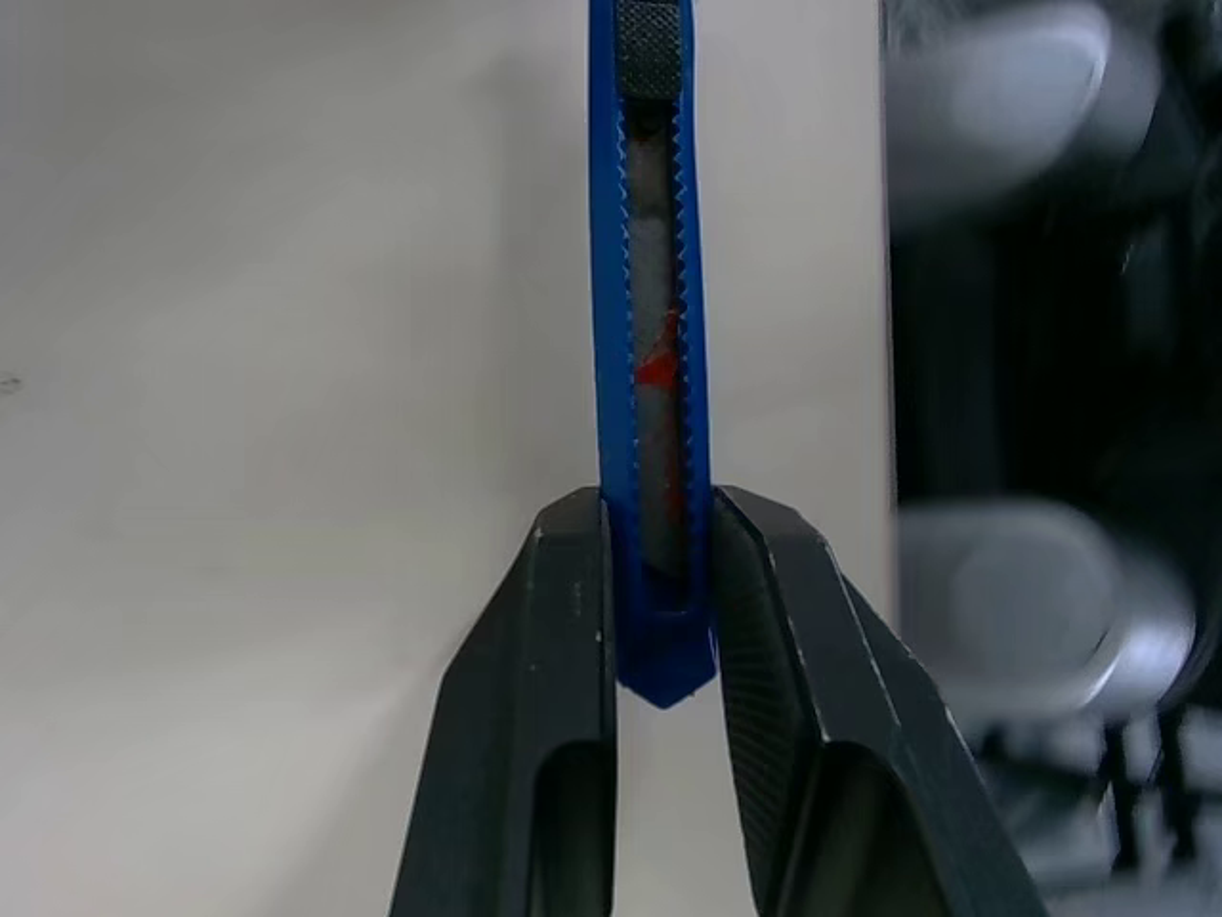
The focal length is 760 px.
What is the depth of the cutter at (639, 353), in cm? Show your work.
Actual span ≈ 1.3 cm
Edge pixels: (594, 355), (703, 351)
Apparent span = √((703 − 594)² + (355 − 351)²) = 109 px
Depth = focal length × actual span ÷ apparent span = 760 × 1.3 ÷ 109 = 9.1 cm
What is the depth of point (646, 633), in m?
0.089
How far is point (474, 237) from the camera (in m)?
0.106
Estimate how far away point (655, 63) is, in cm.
9.6
